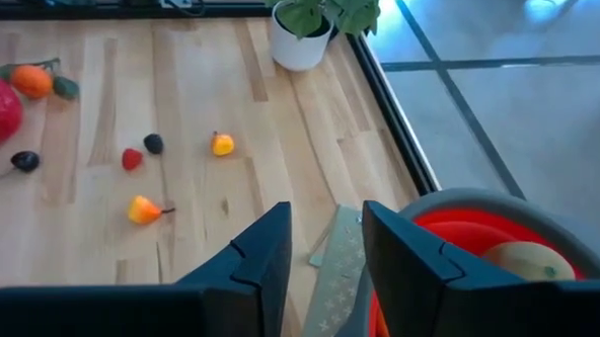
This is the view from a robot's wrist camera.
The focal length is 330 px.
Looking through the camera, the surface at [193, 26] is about 56.8 centimeters away.
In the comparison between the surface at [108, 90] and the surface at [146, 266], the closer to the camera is the surface at [146, 266].
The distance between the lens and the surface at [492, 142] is 173.9 centimeters.
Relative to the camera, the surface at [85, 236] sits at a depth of 37.3 centimeters.
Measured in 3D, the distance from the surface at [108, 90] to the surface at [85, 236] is 21.7 centimeters.
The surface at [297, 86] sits 54.3 centimeters from the camera.
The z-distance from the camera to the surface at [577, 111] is 200.2 centimeters.
